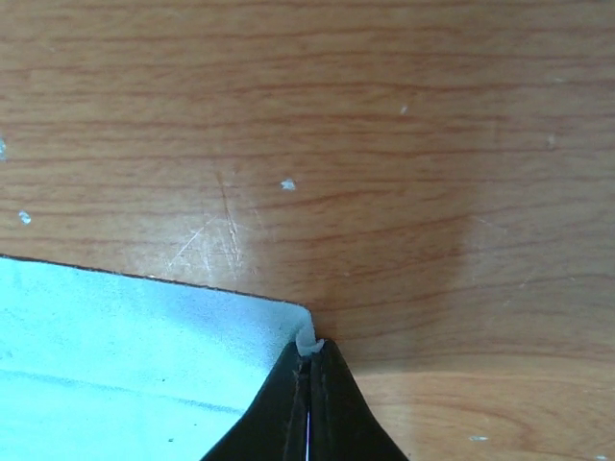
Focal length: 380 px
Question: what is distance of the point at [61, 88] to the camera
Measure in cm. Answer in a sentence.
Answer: From the lens, the point at [61, 88] is about 7.3 centimetres away.

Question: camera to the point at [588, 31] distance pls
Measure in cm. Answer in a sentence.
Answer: The distance from the camera to the point at [588, 31] is 5.9 centimetres.

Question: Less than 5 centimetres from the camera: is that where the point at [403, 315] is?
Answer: Nope

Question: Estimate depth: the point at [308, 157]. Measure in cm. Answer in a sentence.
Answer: From the viewpoint of this photo, the point at [308, 157] is 7.3 centimetres away.

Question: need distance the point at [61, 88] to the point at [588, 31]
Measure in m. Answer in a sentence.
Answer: The point at [61, 88] and the point at [588, 31] are 0.094 metres apart.

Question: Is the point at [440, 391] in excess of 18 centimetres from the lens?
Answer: Nope

